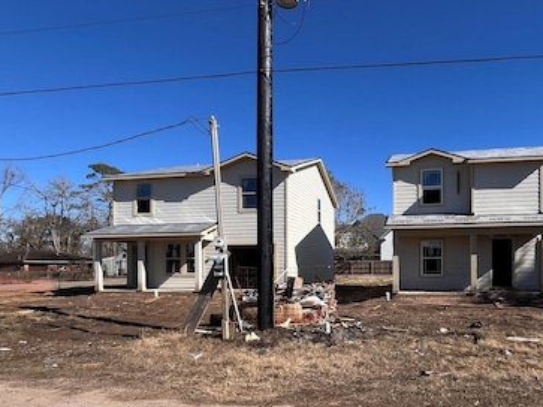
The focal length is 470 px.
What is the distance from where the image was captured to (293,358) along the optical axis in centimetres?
723

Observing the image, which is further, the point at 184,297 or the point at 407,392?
the point at 184,297

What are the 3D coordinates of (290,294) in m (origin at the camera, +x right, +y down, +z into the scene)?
(0.56, 2.53, 12.96)

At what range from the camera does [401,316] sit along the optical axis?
12121 millimetres

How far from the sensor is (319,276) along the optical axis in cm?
2361

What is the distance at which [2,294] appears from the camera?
25.1 m

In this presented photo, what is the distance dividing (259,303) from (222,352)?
170 cm

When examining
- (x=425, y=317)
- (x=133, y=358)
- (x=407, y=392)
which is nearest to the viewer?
(x=407, y=392)

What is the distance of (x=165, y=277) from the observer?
73.5 ft

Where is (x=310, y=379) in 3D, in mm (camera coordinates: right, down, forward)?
(518, 2349, 6064)

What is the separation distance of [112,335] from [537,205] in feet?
51.7

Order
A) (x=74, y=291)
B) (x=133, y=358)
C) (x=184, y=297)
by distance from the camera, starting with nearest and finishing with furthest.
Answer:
1. (x=133, y=358)
2. (x=184, y=297)
3. (x=74, y=291)

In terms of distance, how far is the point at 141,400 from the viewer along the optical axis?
215 inches

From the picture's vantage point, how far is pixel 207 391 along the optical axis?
570 centimetres

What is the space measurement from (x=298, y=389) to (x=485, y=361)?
3.00 metres

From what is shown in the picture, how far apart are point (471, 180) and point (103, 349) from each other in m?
14.9

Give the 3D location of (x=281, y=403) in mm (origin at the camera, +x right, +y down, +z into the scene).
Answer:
(117, 2244, 5109)

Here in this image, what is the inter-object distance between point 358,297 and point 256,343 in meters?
10.6

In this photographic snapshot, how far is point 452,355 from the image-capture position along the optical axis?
7060mm

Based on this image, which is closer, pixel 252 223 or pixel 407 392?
pixel 407 392

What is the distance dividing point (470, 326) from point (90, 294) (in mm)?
18844

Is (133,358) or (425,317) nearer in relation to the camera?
(133,358)

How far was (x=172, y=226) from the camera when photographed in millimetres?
22083
